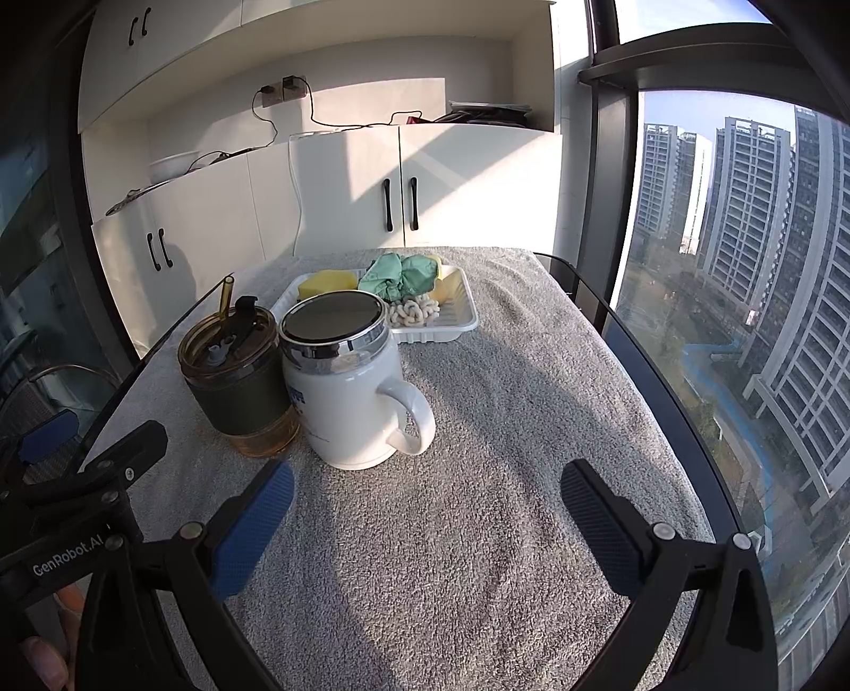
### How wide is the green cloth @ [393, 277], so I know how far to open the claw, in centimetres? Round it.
Roughly 6cm.

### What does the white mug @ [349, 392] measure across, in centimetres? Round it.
Something like 8cm.

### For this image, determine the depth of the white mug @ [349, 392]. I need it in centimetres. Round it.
About 20cm.

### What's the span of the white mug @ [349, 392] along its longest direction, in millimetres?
Somewhere around 136mm.

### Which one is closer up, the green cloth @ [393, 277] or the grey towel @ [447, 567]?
Should be the grey towel.

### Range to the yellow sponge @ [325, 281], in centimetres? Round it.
The camera is 42cm from the yellow sponge @ [325, 281].

